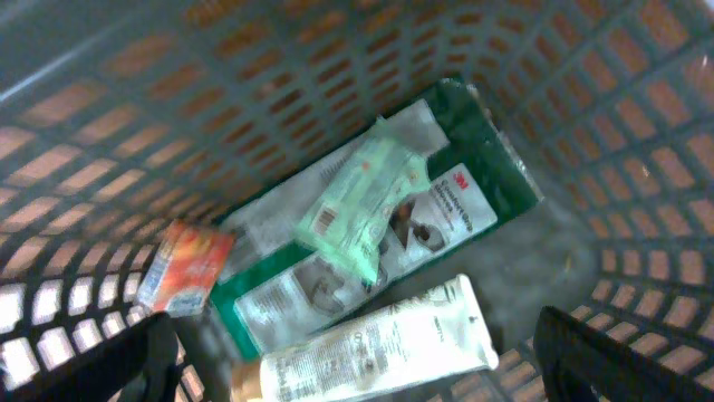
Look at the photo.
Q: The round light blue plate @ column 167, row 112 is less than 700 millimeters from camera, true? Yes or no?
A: Not in this picture.
Q: Where in the image can you see a dark green flat packet?
A: column 490, row 178
Q: The small orange packet — depth? A rough figure will do.
A: About 283 millimeters.
